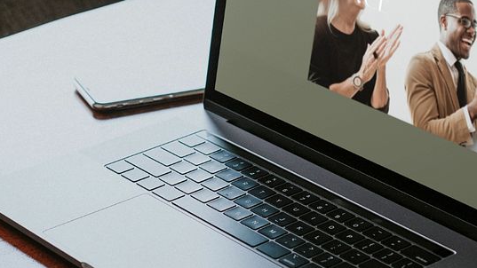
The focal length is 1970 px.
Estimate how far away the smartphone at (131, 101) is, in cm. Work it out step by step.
Opposite edges: (75, 86), (203, 95)
Physical size parallel to the image plane ≈ 11.0 cm
Size in the image = √((203 − 75)² + (95 − 86)²) = 128 px
Depth = focal length × physical size / size in the image = 1970 × 11.0 / 128 = 169.3 cm
